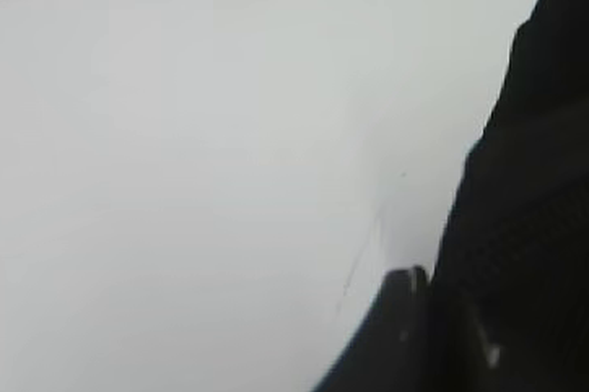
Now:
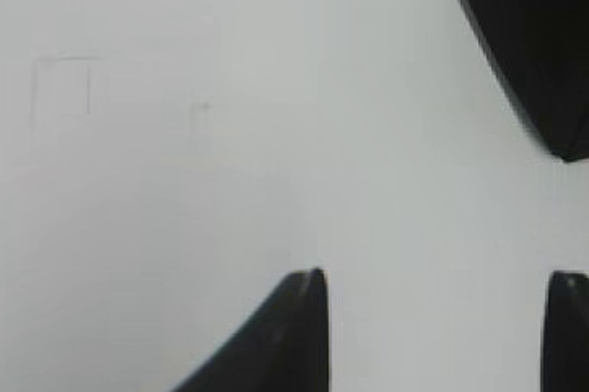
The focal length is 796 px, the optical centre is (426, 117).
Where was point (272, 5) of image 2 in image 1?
out of view
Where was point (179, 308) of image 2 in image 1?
out of view
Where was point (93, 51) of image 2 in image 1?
out of view
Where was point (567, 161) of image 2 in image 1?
out of view
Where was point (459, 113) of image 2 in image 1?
out of view
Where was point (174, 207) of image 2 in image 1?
out of view
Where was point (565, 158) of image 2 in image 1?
out of view
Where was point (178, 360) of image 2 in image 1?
out of view
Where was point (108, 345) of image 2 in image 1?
out of view
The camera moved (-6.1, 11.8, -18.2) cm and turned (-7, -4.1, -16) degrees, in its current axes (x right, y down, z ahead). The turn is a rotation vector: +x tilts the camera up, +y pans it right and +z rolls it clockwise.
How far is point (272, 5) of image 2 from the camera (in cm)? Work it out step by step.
In image 1: out of view, so can't triangulate
Depth ~ 48.1 cm
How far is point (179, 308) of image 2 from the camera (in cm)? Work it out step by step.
In image 1: out of view, so can't triangulate
Depth ~ 36.3 cm
